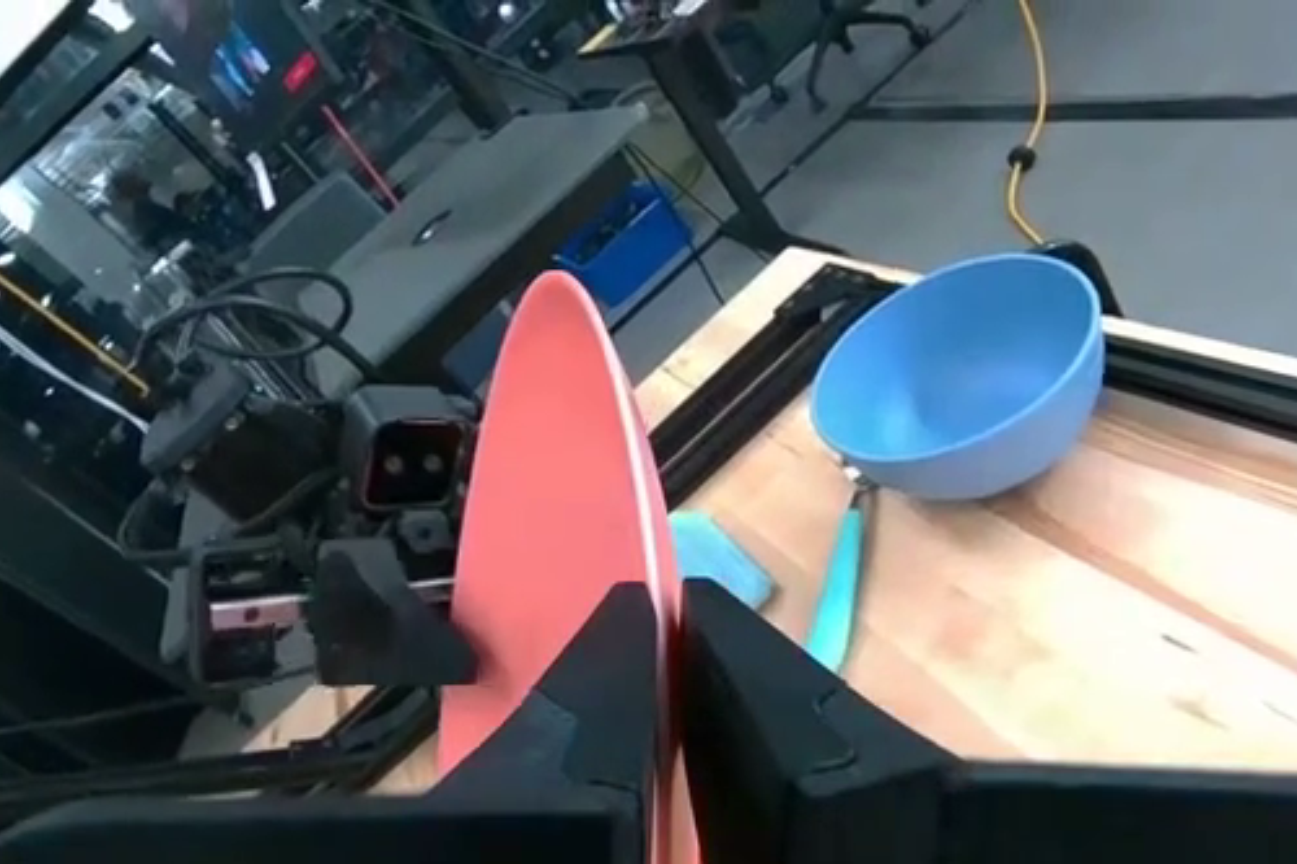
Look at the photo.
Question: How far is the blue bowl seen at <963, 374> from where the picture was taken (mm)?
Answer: 498

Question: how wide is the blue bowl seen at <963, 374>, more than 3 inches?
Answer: Yes.

